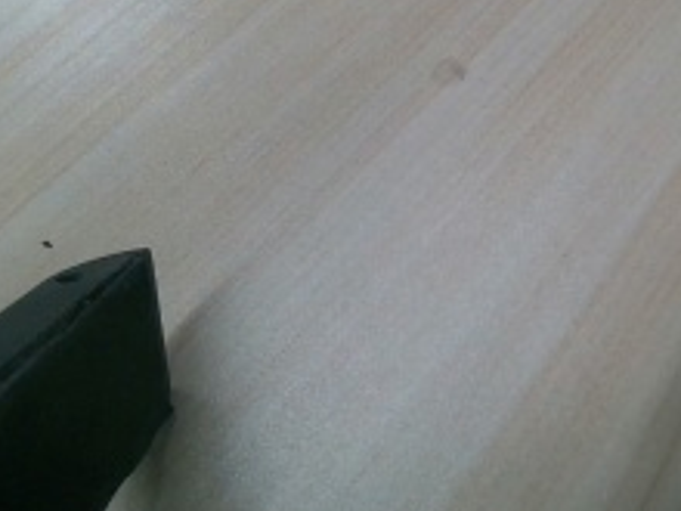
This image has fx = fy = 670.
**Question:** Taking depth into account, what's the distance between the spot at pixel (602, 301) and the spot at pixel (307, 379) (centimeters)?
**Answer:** 4.6 centimeters.

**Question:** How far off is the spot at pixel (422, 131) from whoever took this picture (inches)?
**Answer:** 4.5 inches.

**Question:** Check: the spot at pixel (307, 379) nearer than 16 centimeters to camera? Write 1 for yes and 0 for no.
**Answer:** 1

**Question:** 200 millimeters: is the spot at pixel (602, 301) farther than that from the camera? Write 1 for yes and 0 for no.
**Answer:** 0

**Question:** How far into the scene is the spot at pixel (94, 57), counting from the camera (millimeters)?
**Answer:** 129 millimeters.

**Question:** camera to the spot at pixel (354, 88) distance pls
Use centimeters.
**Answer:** 12.1 centimeters.

